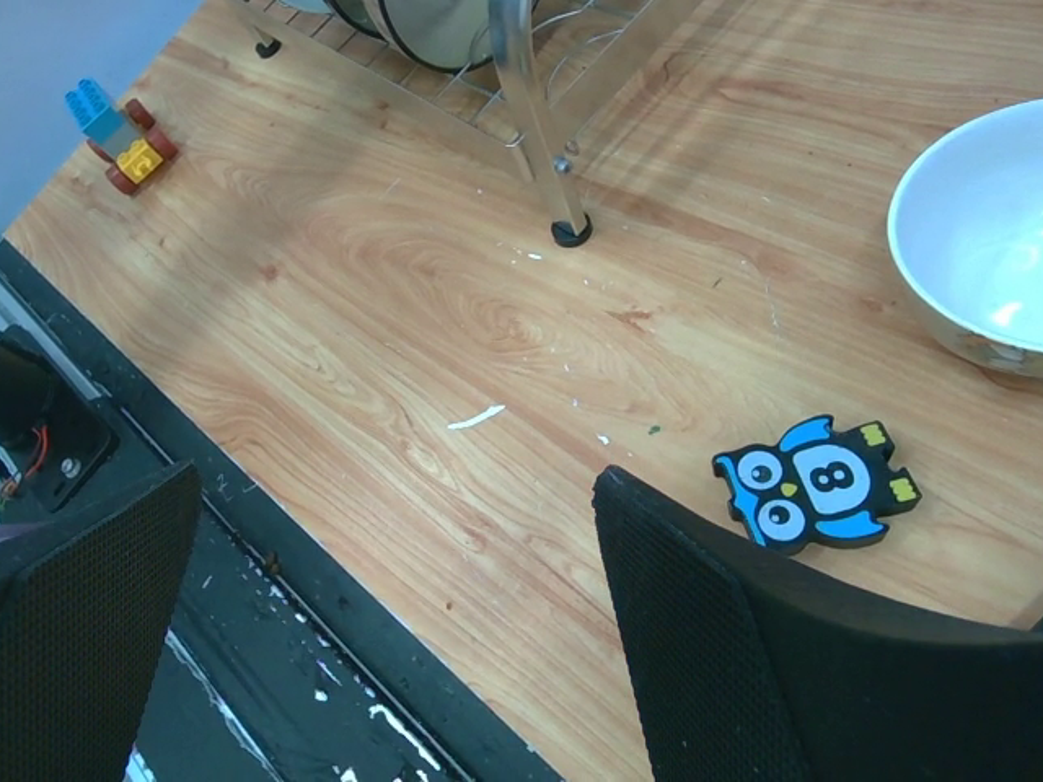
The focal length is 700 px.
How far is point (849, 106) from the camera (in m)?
0.378
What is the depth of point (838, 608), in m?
0.075
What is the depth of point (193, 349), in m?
0.509
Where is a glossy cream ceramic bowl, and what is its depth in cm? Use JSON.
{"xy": [1006, 196], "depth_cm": 29.5}
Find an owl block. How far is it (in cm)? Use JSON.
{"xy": [815, 487], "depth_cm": 29.2}
